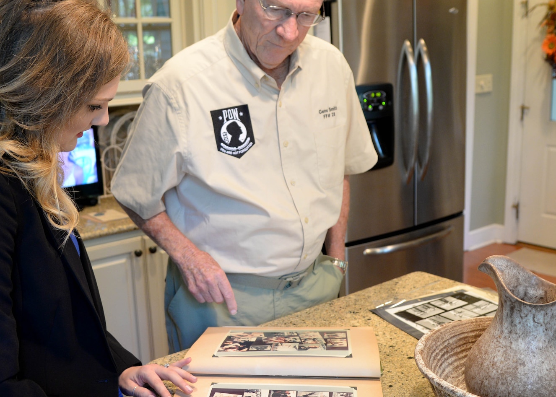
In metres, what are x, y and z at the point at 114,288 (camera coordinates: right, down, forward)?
(-0.66, 0.37, 2.45)

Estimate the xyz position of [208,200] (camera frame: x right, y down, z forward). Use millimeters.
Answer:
(-166, 4, 1442)

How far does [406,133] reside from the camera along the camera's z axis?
2.91 metres

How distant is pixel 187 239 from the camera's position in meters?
1.43

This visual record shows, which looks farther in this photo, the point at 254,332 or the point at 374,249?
the point at 374,249

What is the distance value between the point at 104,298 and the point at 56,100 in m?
1.74

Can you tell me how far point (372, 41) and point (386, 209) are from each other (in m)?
0.77

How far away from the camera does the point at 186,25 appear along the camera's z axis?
8.95 ft

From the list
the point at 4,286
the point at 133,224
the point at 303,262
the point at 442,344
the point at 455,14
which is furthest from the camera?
the point at 455,14

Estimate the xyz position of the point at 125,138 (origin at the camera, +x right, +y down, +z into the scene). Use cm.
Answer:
(-72, -28, 286)

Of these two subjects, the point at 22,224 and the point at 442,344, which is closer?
the point at 22,224

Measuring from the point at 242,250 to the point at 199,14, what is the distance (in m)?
1.55

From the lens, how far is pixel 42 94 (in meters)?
0.82

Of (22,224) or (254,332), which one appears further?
(254,332)

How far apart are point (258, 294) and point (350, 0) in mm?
1587

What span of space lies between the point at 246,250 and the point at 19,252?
703 mm

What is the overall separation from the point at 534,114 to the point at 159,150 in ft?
13.1

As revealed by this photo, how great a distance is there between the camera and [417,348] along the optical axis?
890mm

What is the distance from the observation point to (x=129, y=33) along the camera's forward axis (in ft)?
8.56

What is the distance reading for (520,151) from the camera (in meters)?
4.84

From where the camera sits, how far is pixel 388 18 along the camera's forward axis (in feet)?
8.98

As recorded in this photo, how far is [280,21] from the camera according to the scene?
1.39 meters

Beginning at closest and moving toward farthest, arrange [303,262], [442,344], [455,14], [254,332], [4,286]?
[4,286] < [442,344] < [254,332] < [303,262] < [455,14]
